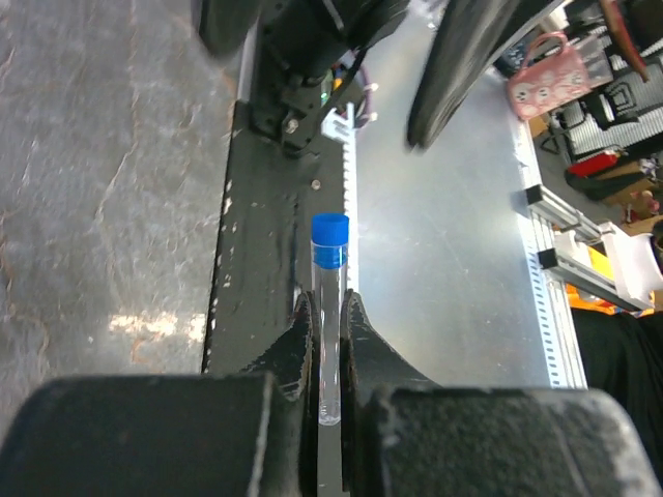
Range to point (532, 366)?
Answer:
51.1 cm
How far from the camera would you say the blue cap at (332, 240) is?
Answer:
13.1 cm
depth check: point (220, 145) vs point (527, 346), which is farther
Answer:
Point (527, 346)
What's the camera-distance offset of point (193, 232) beyond point (308, 377)?
Answer:
19.5 cm
Tell me the distance from the viewpoint to point (435, 263).
Answer:
43.9 cm
